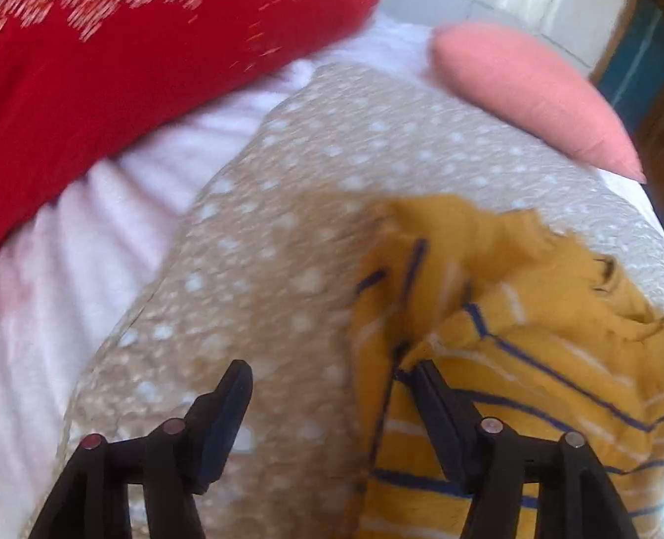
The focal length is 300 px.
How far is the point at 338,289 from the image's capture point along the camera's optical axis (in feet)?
0.577

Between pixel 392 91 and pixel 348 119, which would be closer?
pixel 348 119

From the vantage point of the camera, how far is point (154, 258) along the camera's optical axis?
0.163 m

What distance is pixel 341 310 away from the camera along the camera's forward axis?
0.554 ft

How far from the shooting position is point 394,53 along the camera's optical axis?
51.7 centimetres

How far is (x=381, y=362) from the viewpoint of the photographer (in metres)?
0.126

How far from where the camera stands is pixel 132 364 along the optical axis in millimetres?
128

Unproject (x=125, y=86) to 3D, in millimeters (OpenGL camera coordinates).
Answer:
(-154, 141, -157)

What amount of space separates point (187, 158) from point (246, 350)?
17.4cm

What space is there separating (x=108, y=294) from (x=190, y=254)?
5.9 cm

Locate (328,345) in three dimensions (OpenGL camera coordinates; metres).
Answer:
(-0.002, -0.040, -0.156)

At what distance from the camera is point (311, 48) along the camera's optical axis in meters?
0.358

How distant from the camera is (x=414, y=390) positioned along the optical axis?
0.338ft

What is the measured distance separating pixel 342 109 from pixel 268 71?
11.0 centimetres

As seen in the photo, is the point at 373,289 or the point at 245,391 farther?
the point at 373,289

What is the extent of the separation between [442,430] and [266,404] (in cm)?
8.8

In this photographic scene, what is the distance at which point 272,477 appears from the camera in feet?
0.373

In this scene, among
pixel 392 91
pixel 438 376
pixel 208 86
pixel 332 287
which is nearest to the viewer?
pixel 438 376

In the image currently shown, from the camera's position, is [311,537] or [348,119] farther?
[348,119]

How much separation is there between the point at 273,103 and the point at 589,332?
0.339 m

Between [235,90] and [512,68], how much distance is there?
364 mm

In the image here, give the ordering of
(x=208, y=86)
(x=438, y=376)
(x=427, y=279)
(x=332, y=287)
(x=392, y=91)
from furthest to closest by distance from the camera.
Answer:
(x=392, y=91), (x=208, y=86), (x=332, y=287), (x=427, y=279), (x=438, y=376)

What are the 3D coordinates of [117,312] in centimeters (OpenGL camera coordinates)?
(-12.4, -2.3, -14.3)
